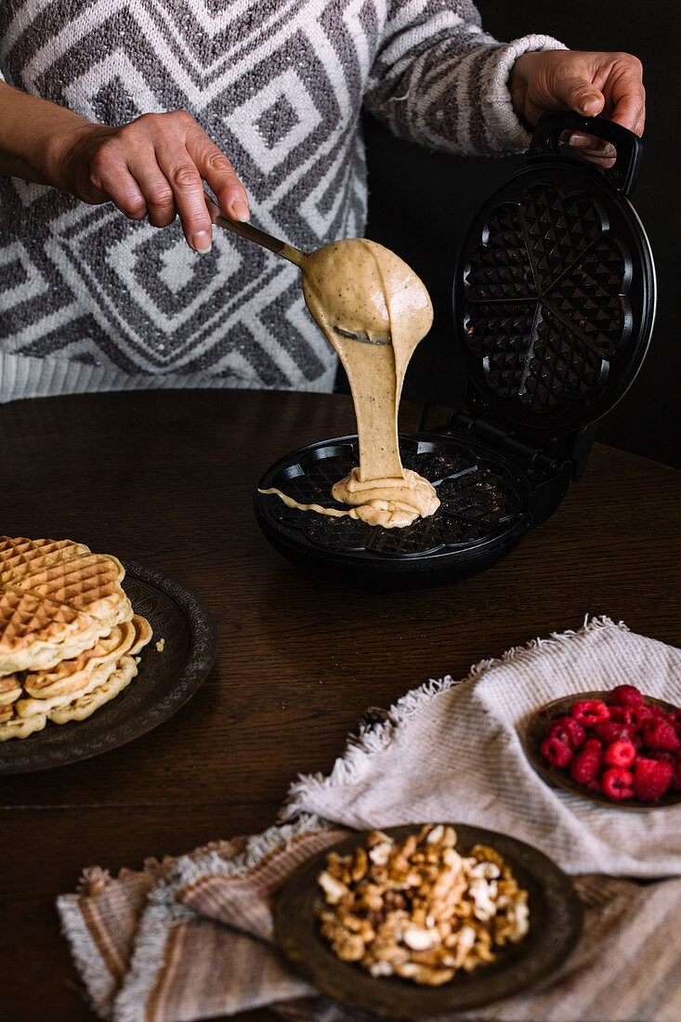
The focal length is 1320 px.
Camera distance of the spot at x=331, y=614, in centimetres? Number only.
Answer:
94.2
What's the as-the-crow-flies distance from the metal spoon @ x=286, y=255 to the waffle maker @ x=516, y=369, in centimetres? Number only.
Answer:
21.2
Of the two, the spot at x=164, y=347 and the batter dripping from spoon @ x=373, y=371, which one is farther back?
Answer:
spot at x=164, y=347
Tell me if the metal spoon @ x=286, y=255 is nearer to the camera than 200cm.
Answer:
Yes
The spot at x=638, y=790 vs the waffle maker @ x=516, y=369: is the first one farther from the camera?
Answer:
No
